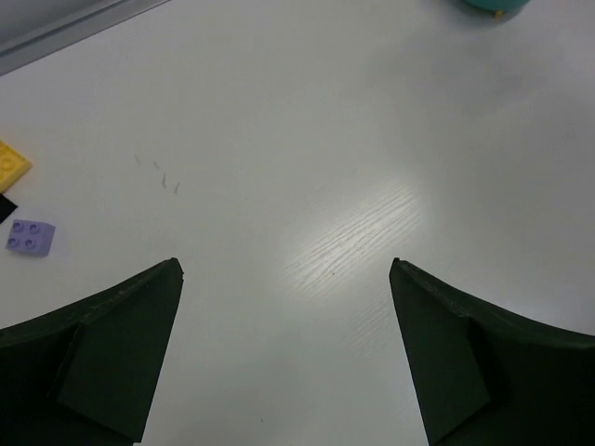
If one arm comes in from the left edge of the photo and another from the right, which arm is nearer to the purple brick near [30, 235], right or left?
left
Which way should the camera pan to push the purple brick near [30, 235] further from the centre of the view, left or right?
right
